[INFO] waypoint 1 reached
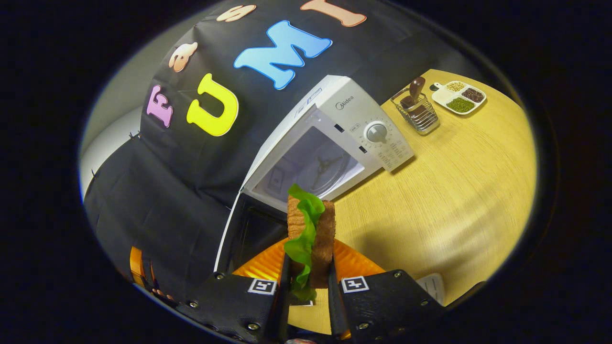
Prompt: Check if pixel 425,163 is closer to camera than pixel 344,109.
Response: No.

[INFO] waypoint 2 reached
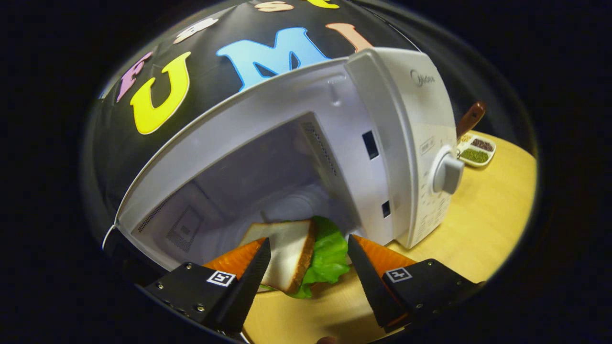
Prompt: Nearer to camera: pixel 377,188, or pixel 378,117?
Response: pixel 378,117

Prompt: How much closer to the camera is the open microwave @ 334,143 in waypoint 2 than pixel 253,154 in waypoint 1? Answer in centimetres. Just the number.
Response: 63.6

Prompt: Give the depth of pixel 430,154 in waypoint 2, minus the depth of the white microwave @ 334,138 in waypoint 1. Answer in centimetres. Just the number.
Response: -22.1

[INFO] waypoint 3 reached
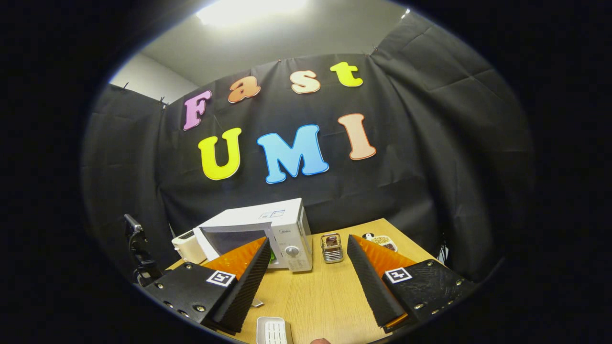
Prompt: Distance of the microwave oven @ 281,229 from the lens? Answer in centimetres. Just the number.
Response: 41.8

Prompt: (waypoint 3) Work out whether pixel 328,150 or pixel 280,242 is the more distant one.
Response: pixel 328,150

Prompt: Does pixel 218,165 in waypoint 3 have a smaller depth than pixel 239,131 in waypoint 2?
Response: No.

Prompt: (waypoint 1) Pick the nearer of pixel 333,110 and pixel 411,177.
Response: pixel 333,110

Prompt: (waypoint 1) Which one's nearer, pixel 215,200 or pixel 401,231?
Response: pixel 401,231

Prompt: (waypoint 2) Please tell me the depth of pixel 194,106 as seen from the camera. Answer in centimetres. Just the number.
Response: 32.2

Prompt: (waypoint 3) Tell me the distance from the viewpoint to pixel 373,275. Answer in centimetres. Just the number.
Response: 7.1

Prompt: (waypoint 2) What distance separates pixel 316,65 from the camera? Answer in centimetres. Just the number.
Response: 7.2

